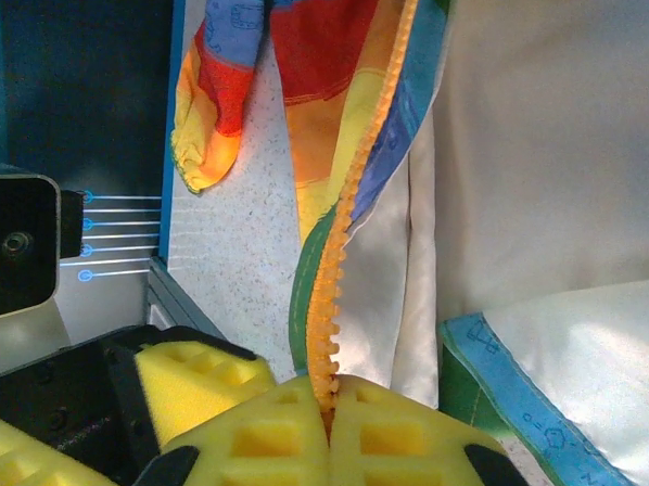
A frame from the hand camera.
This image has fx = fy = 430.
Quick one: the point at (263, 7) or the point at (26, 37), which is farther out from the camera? point at (26, 37)
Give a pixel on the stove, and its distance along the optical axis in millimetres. Not visible
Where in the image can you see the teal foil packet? Not in this picture
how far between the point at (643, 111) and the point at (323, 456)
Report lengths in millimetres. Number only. 155
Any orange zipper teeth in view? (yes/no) Yes
